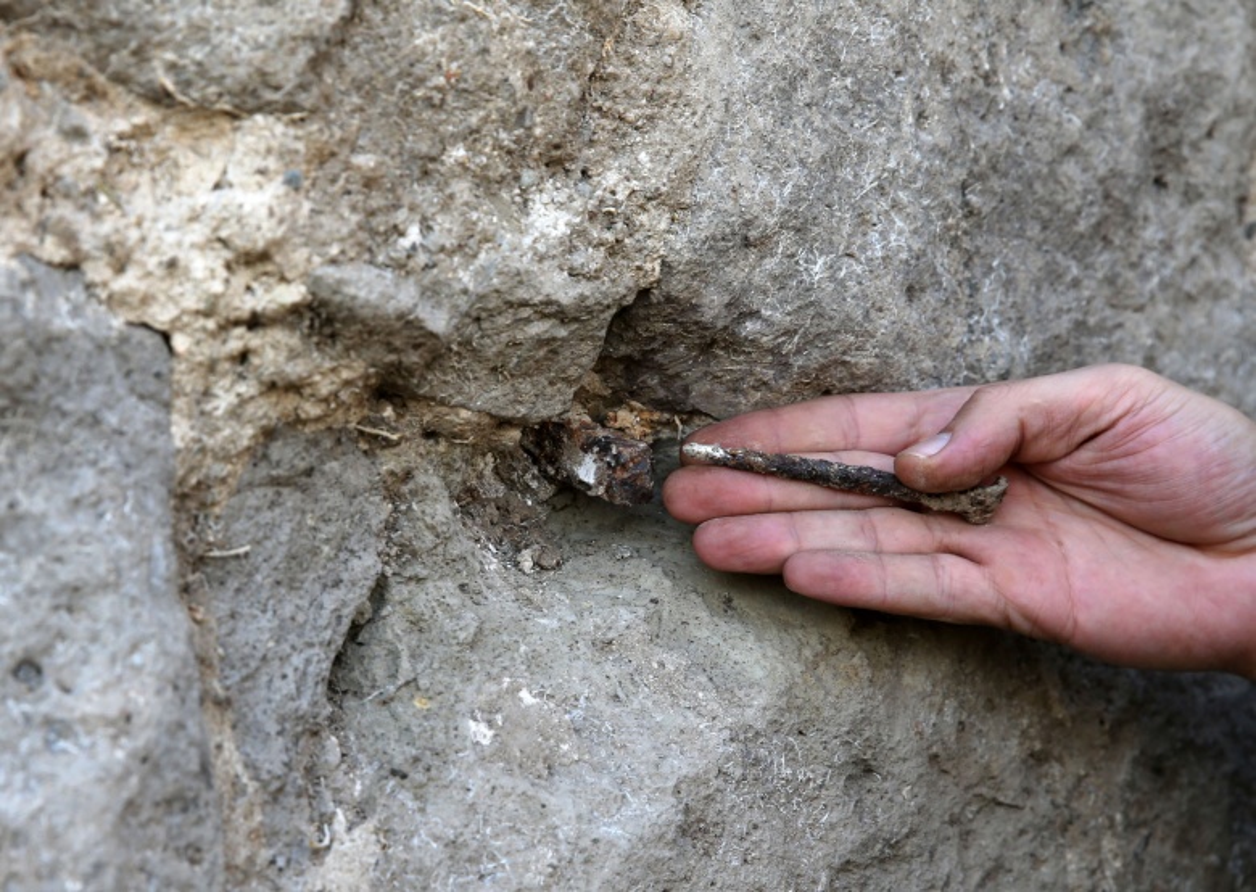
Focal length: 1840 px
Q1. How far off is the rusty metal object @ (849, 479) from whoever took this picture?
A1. 0.575 meters.

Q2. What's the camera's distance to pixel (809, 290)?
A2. 0.581 meters.

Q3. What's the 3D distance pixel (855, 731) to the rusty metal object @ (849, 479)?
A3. 0.079 meters.

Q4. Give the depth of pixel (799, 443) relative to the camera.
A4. 0.589 meters.

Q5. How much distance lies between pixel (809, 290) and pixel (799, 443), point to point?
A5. 0.049 meters.

